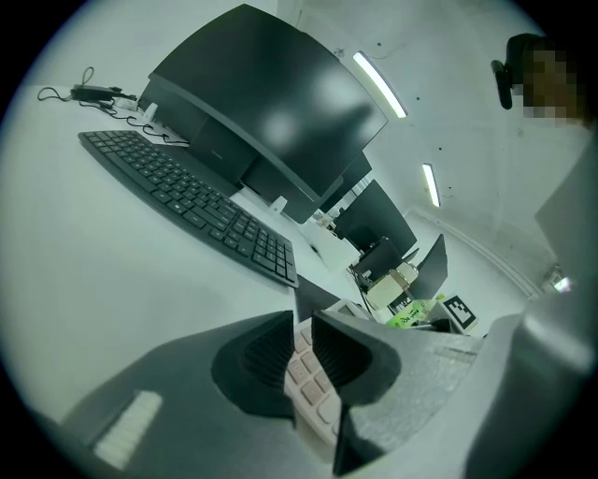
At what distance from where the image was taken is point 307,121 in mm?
247

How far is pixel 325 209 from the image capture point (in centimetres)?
75.1

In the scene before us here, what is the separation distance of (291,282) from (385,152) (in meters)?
3.589

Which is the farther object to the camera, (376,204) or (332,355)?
(376,204)

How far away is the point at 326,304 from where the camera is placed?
244 mm

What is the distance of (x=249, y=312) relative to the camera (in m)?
0.129

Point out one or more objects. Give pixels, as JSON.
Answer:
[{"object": "keys", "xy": [311, 384]}]

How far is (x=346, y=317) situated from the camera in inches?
3.62

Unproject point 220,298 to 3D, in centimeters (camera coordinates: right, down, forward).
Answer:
(-7.5, 5.5, 11.6)

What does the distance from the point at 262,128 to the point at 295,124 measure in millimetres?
70

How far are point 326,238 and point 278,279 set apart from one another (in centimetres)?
28.9

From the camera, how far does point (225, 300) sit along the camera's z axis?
0.119 m

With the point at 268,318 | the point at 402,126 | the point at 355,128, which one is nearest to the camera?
the point at 268,318

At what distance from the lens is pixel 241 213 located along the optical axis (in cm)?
23.8

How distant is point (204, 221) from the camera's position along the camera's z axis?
15.1 cm

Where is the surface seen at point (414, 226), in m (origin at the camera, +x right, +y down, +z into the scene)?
(2.944, -0.346, 3.057)

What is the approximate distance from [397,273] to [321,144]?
0.465 meters

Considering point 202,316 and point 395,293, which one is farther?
point 395,293
